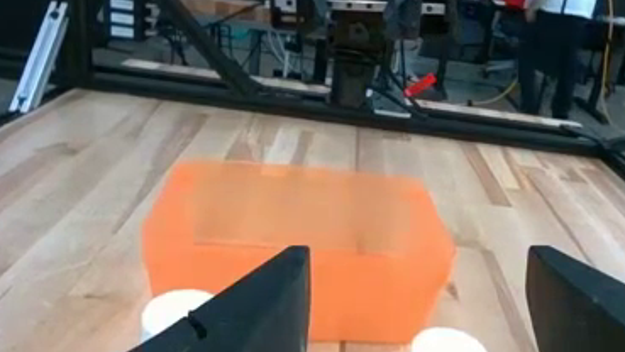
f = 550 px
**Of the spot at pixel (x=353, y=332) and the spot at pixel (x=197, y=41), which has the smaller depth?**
The nearer one is the spot at pixel (x=353, y=332).

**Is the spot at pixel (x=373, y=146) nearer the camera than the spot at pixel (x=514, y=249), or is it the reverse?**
The spot at pixel (x=514, y=249), it seems.

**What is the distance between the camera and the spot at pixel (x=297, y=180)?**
Close to 421 mm.

